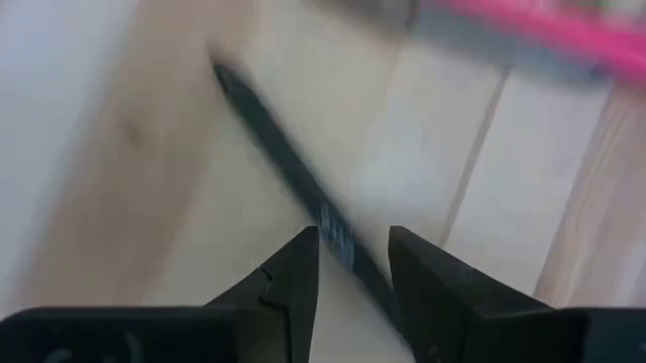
Is point [602, 109] nearer than 20 cm to the camera or not?
=> yes
Give me the depth of the thin black pen at pixel [294, 170]. Reply in plain English.
=> Looks like 12 cm.
What depth would a depth sensor at the camera report for point [156, 106]? Reply in plain English.
=> It's about 11 cm away.
